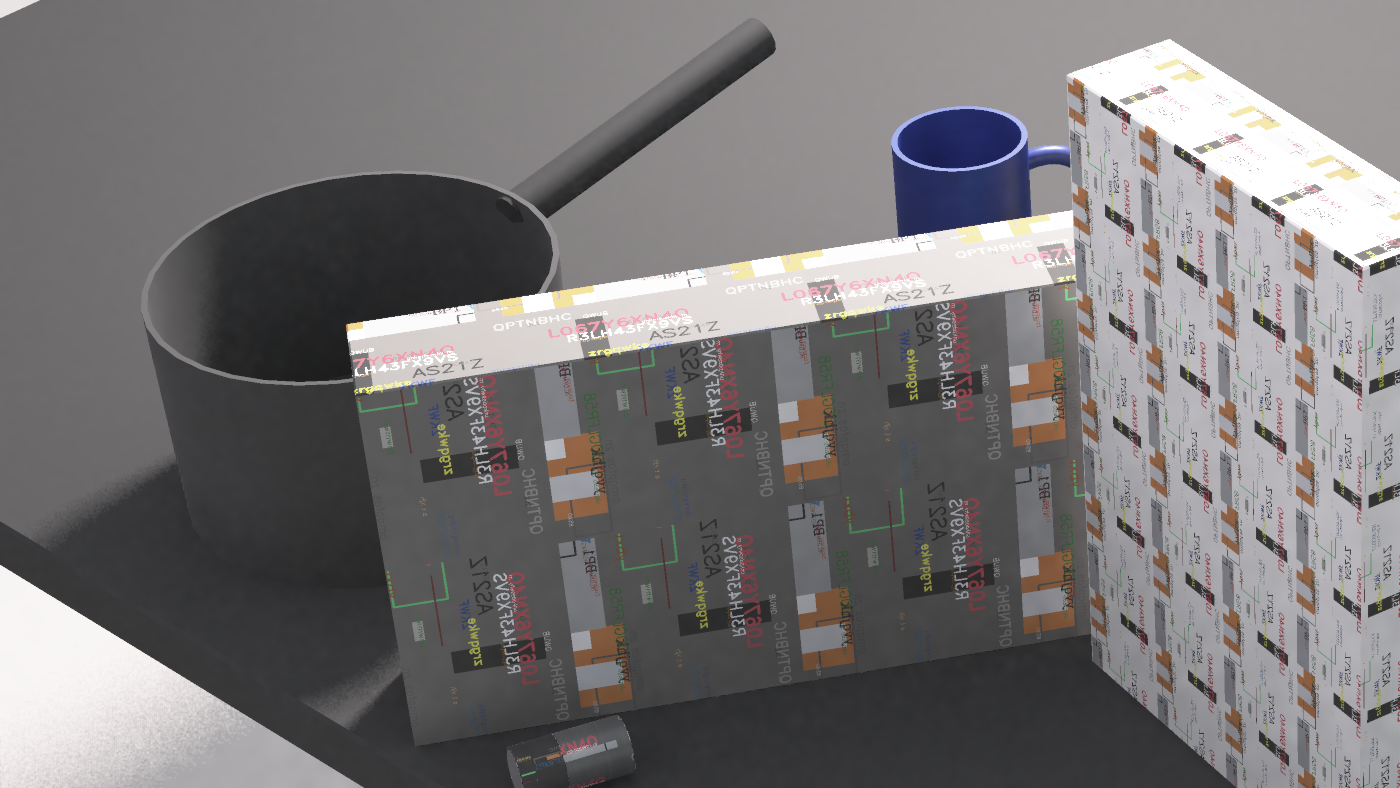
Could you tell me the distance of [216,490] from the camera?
1.70 meters

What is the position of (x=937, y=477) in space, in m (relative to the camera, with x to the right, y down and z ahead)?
(0.102, 0.036, 1.552)

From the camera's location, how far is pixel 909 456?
154.4 centimetres

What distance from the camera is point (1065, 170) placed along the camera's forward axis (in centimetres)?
197.0

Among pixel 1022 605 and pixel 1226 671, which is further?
pixel 1022 605

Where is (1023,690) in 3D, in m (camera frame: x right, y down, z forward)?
(0.142, 0.130, 1.579)

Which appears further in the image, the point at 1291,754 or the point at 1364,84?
the point at 1364,84

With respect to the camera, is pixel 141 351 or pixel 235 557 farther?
pixel 141 351

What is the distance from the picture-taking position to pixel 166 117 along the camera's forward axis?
2.12m

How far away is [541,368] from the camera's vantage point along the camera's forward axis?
1.49m

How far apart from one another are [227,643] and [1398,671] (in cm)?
55.9

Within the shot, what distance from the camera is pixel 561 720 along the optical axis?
158.9 cm

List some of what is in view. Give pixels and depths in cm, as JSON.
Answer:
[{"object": "pot", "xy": [331, 273], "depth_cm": 182.1}]

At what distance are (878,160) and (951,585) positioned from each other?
468 mm

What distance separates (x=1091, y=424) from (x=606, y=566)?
0.710ft

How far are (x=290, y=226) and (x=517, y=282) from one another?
0.12 meters

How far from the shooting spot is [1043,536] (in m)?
1.58

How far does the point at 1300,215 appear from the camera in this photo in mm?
1325
